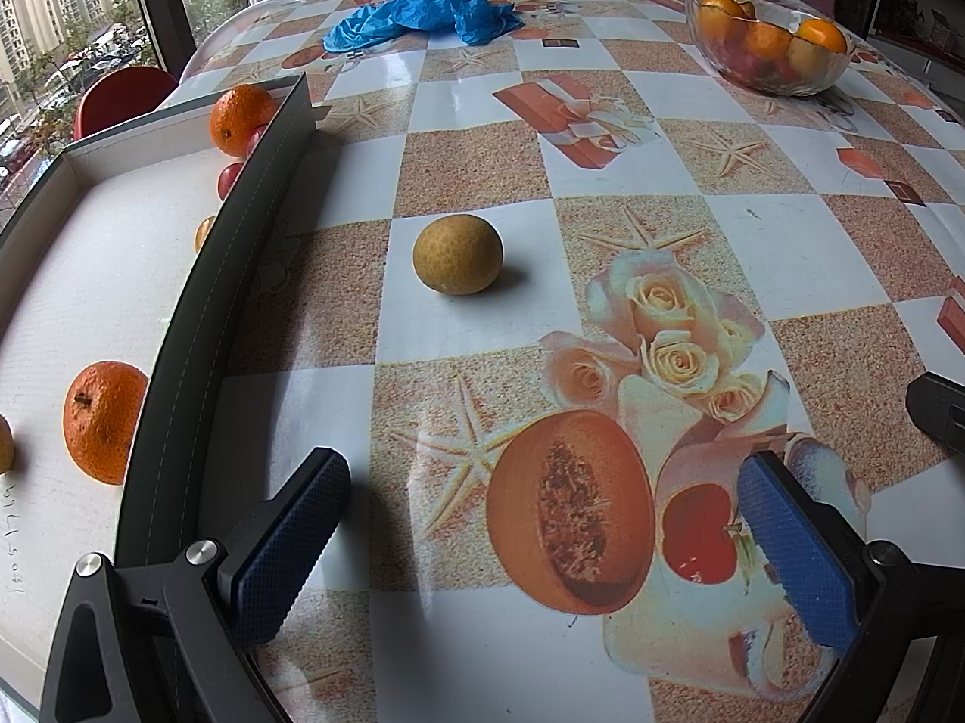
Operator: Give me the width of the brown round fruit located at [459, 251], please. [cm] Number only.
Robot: 2.7
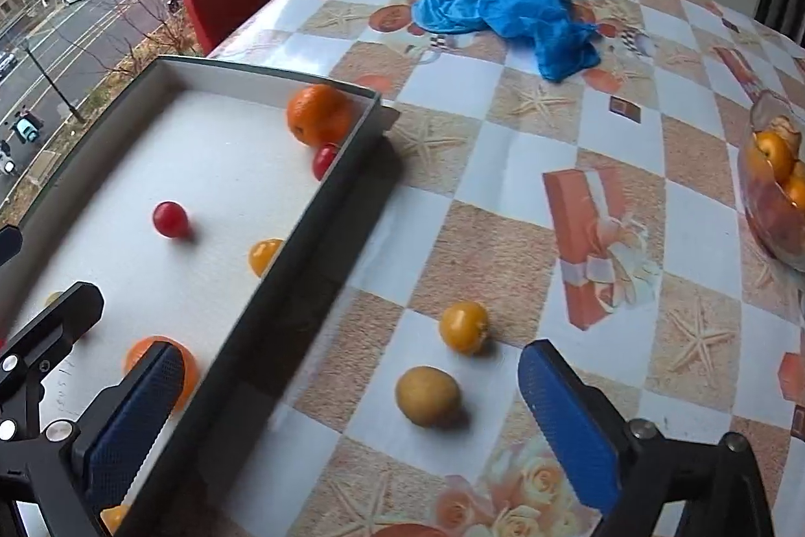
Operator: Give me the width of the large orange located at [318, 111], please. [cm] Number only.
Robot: 3.6
